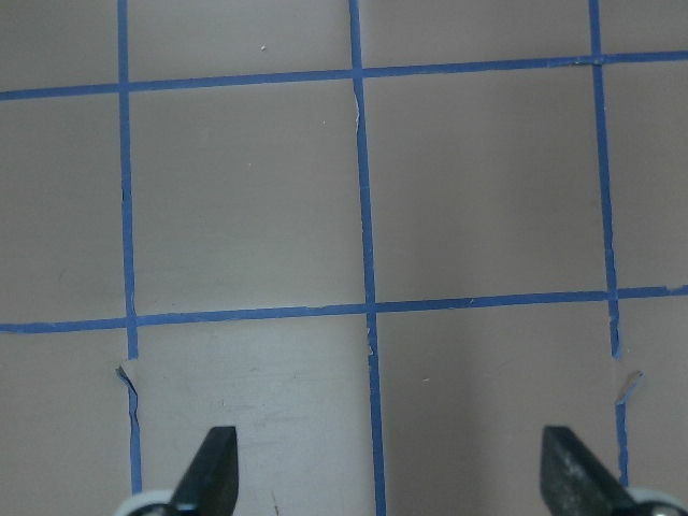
The distance from the camera to the point at (x=228, y=47) is fifty-one centimetres.
Measured from the camera, the point at (x=168, y=345) is fifty centimetres away.
The point at (x=481, y=359) is at a depth of fifty centimetres.
Along the camera's viewing axis, the point at (x=657, y=199) is fifty centimetres out.
The point at (x=243, y=449) lies at roughly fifty centimetres from the camera.
Measured point to point, the point at (x=657, y=199) and the point at (x=401, y=29) are thirty-one centimetres apart.
